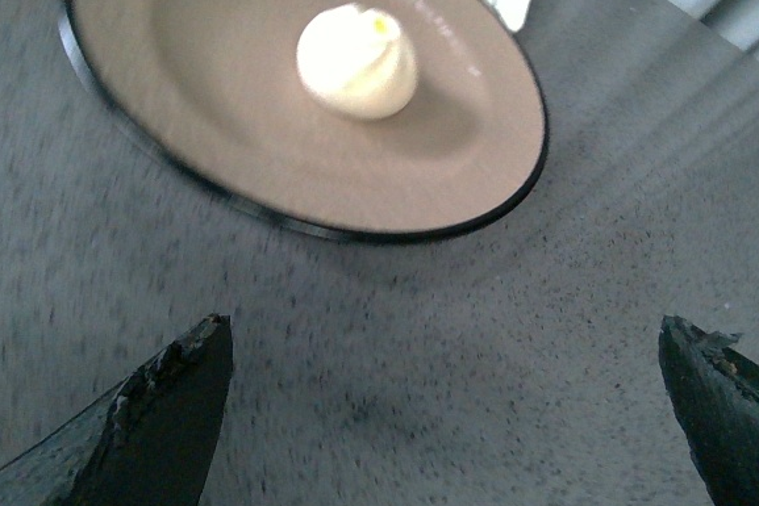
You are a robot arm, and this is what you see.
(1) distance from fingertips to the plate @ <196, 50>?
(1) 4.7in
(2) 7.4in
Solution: 2
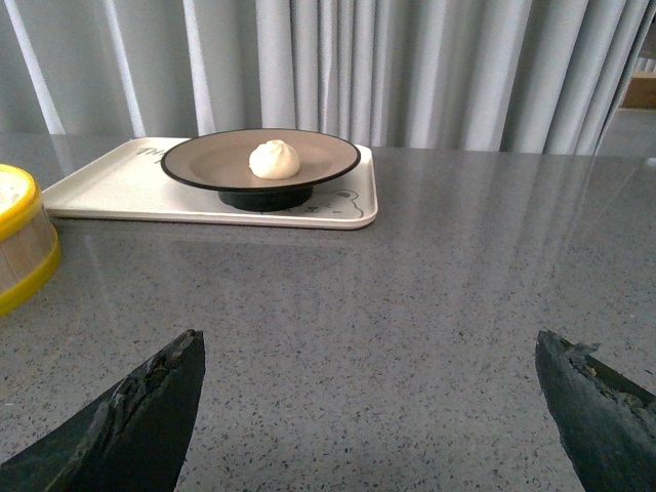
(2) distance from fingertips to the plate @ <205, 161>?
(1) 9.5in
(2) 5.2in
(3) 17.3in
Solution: 3
